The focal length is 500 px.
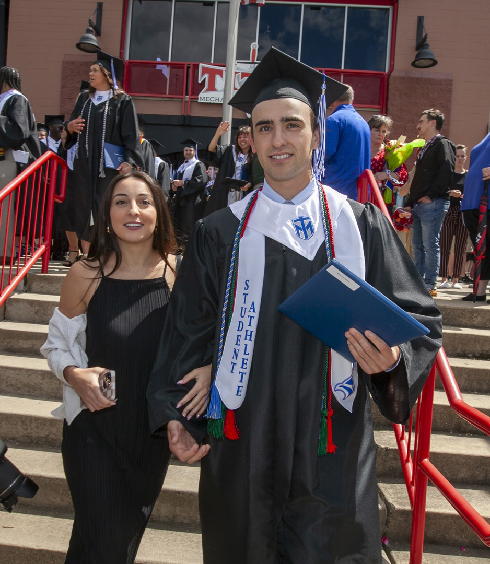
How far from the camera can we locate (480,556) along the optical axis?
2752mm

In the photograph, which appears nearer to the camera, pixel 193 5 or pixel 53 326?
pixel 53 326

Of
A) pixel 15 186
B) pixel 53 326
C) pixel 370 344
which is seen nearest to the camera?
pixel 370 344

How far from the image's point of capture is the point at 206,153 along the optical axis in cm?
631

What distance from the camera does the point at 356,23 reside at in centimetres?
1324

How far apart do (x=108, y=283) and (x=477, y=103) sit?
12.8m

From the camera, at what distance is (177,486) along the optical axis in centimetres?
299

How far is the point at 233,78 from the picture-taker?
809cm

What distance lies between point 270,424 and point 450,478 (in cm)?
211

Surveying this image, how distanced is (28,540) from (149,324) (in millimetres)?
1606

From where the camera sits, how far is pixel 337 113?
440 cm

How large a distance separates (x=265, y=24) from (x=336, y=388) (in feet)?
45.7

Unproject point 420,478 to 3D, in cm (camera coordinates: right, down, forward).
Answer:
(87, 97, 248)

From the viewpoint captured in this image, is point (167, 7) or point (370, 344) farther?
point (167, 7)

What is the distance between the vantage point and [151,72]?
13531 mm

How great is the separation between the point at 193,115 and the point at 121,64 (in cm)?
847

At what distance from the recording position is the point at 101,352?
2016 millimetres

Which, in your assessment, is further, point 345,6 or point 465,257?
point 345,6

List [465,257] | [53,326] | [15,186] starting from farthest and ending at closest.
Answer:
[465,257], [15,186], [53,326]

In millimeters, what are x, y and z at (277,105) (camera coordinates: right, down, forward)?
(117, -644, 1820)

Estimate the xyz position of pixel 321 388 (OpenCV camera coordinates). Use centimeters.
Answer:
(25, 34, 161)

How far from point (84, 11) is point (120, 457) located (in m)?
14.0

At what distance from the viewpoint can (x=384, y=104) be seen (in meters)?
12.9
